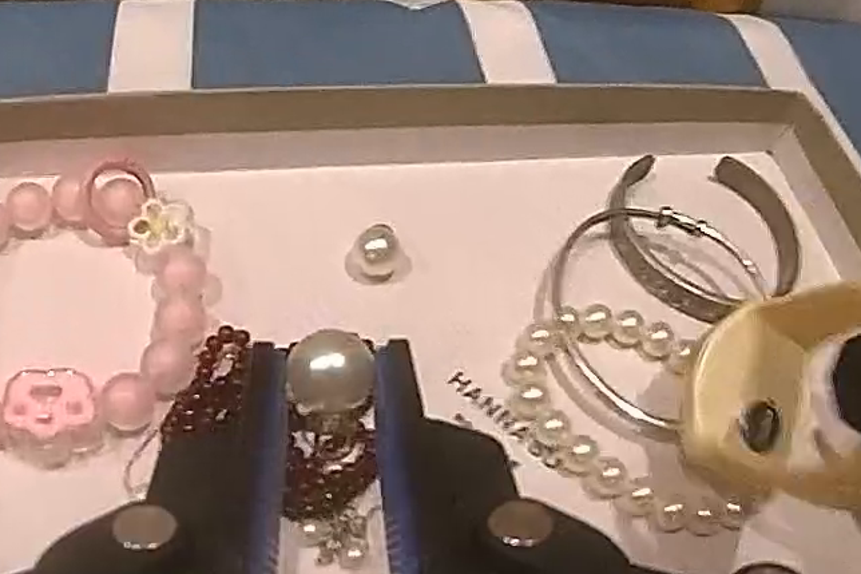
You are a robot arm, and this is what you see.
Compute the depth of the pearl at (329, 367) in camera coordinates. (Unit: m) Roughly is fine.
0.11
